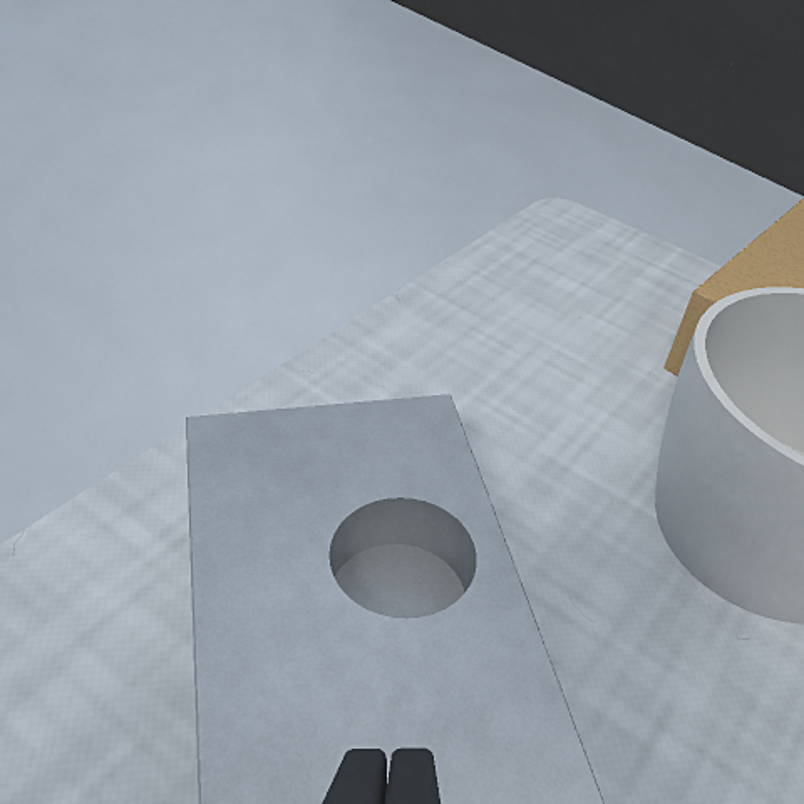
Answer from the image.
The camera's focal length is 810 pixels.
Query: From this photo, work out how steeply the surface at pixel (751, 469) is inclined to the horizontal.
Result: 88 deg
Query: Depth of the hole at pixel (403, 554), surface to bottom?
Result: 2.0 centimeters
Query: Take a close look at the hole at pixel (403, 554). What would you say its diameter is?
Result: 3.7 centimeters
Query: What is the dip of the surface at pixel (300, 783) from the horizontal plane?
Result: 0 deg
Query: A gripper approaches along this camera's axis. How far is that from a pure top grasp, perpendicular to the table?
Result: 48 deg
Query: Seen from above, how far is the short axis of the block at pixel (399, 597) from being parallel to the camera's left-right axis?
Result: 16 deg
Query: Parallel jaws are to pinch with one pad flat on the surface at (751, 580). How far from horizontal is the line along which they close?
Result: 11 deg
